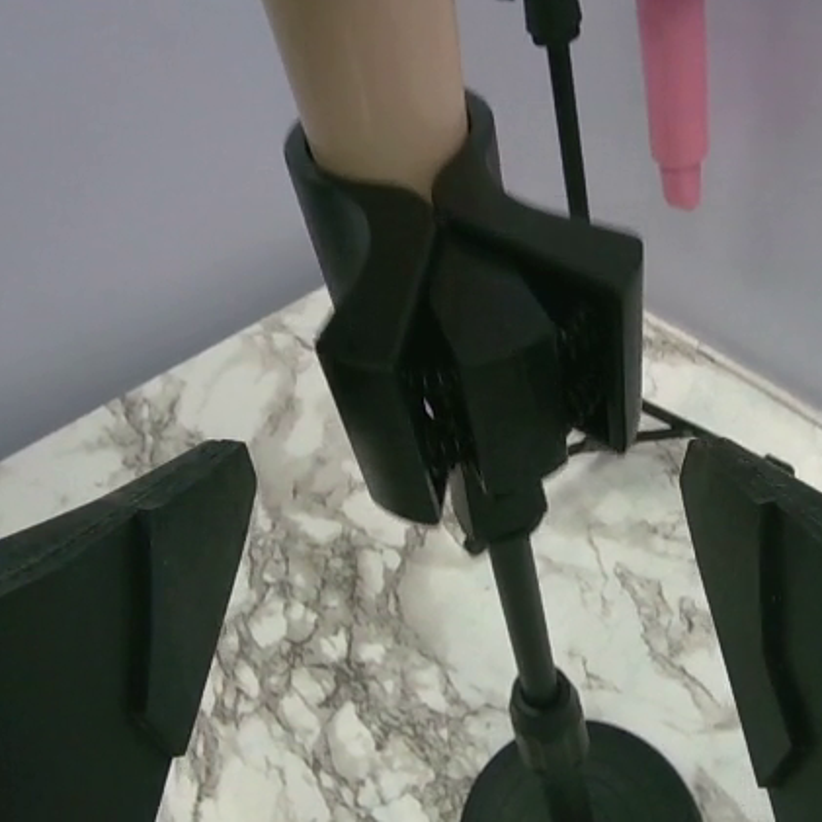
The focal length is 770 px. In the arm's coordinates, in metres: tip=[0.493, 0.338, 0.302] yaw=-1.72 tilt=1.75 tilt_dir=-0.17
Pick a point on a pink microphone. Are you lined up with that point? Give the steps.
Pink microphone: pixel (672, 45)
Spot straight below the gripper: (465, 459)
Error right in the image ~ 0.091 m
Error up in the image ~ 0.287 m
Image right, in the arm's axes = (cos(yaw), sin(yaw)) = (cos(-1.72), sin(-1.72)) = (-0.149, -0.989)
Image up, in the arm's axes = (-sin(yaw), cos(yaw)) = (0.989, -0.149)
Move = error right * image right + error up * image up = 0.091 * (-0.149, -0.989) + 0.287 * (0.989, -0.149) = (0.270, -0.133) m
New position = tip + move = (0.493, 0.338) + (0.270, -0.133) = (0.763, 0.205) m
Length of the move = sqrt(0.270**2 + (-0.133)**2) = 0.301 m
Lined up (within 0.02 m)? 0.301 >= 0.02, so no
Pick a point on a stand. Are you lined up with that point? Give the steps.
Stand: pixel (481, 334)
Spot straight below the gripper: (465, 459)
Error right in the image ~ 0.009 m
Error up in the image ~ -0.012 m, after correcting for the viewing angle (in raw pixels, the point is above the landing spot)
Image right, in the arm's axes = (cos(yaw), sin(yaw)) = (cos(-1.72), sin(-1.72)) = (-0.149, -0.989)
Image up, in the arm's axes = (-sin(yaw), cos(yaw)) = (0.989, -0.149)
Move = error right * image right + error up * image up = 0.009 * (-0.149, -0.989) + (-0.012) * (0.989, -0.149) = (-0.013, -0.007) m
New position = tip + move = (0.493, 0.338) + (-0.013, -0.007) = (0.480, 0.331) m
Length of the move = sqrt((-0.013)**2 + (-0.007)**2) = 0.015 m
Lined up (within 0.02 m)? 0.015 < 0.02, so yes
